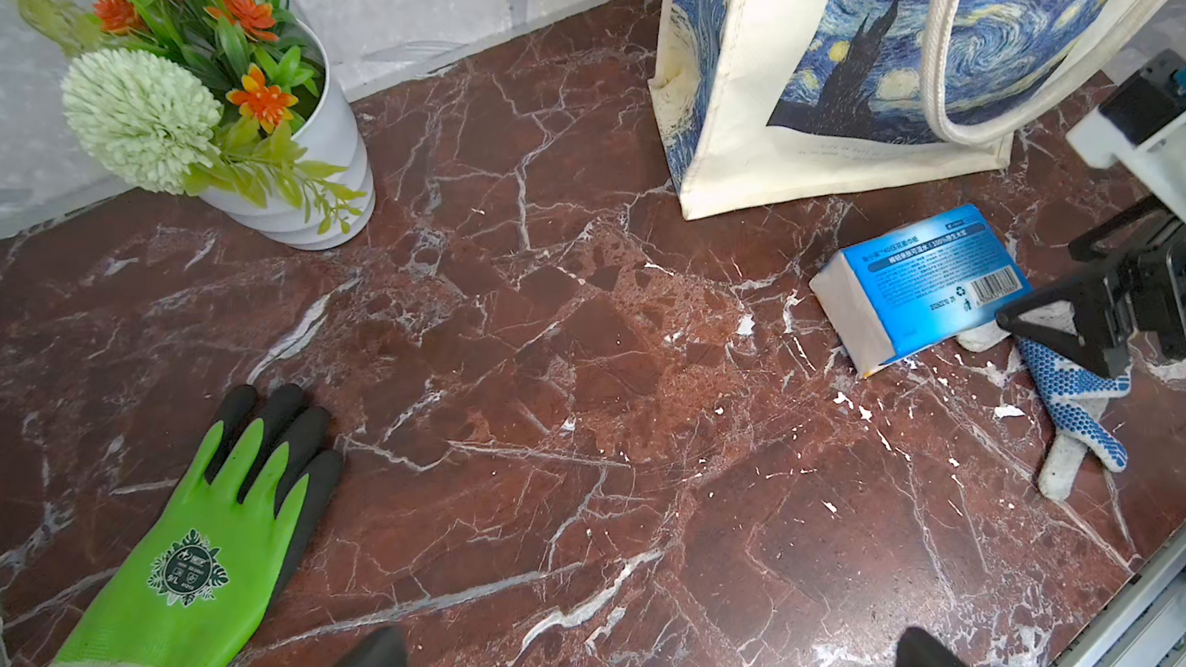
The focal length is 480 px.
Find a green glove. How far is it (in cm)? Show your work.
Location: (178, 610)
Edges: (124, 562), (247, 640)
Span in the image = √((247 - 124)² + (640 - 562)²) = 146 px
Real span ≈ 9.3 cm
Distance = focal length × real span / span in the image = 480 × 9.3 / 146 = 30.6 cm
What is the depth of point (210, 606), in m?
0.310
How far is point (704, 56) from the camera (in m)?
0.393
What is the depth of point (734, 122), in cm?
37.6
